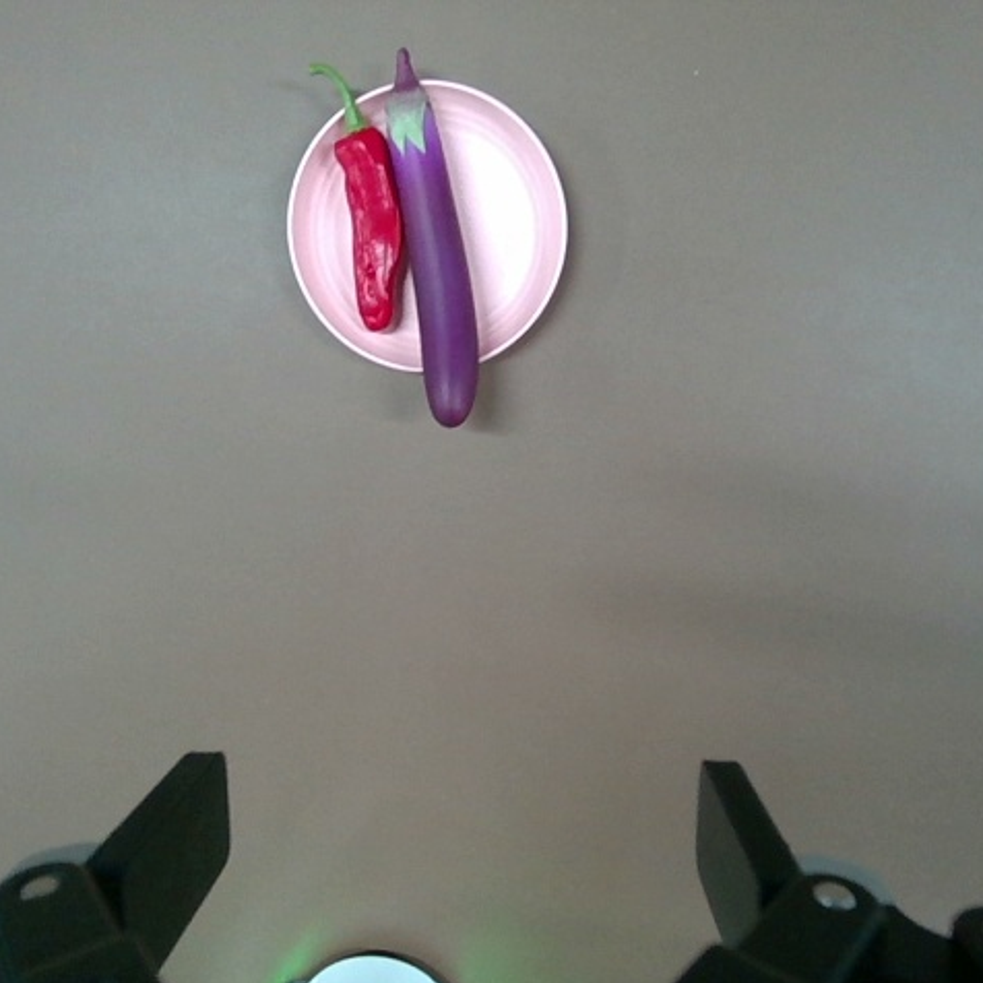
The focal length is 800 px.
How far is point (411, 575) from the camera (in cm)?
64.0
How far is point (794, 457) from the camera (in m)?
0.611
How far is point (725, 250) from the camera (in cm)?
58.4
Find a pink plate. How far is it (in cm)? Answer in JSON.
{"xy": [500, 170], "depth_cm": 57.3}
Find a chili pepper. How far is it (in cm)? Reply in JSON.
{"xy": [364, 149], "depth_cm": 54.1}
